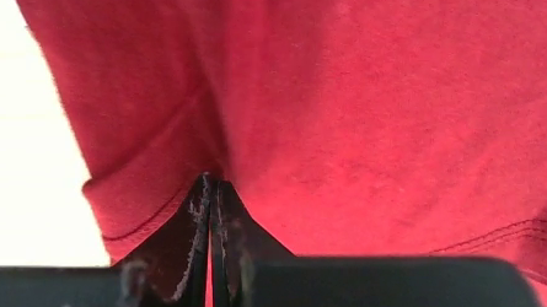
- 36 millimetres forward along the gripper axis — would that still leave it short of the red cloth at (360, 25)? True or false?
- false
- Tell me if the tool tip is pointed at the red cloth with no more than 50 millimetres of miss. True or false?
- false
